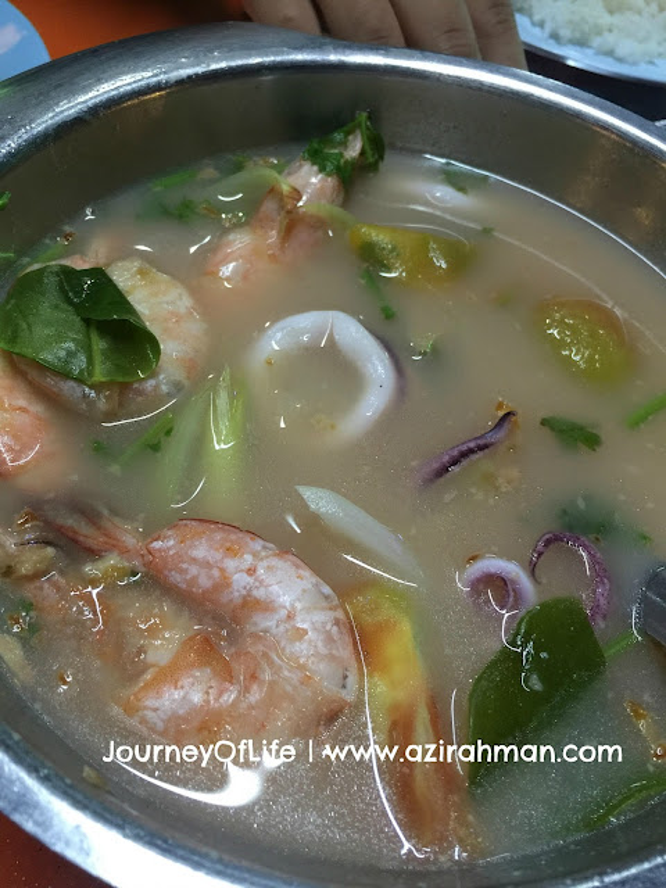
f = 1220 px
Q: Determine whether the cooked prawn @ (265,620) is narrower than 1 inch.
(A) No
(B) Yes
A: A
Q: The chopped cilantro @ (598,522): how long? Report lengths in inches.
A: 1 inch
Q: Please report the distance between the lens and the cooked prawn @ (265,620).
(A) 4 inches
(B) 6 inches
(C) 11 inches
A: C
Q: How far is the chopped cilantro @ (598,522) located from the cooked prawn @ (265,620)?
(A) 1 inch
(B) 2 inches
(C) 8 inches
(D) 4 inches
A: D
